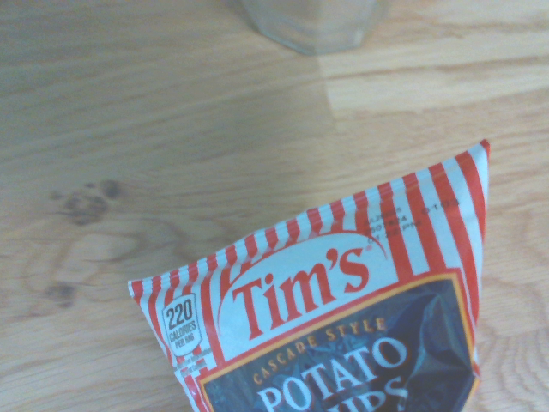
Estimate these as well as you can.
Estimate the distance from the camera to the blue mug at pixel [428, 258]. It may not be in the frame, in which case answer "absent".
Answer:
absent
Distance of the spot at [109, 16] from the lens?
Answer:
25.1 cm, roughly.
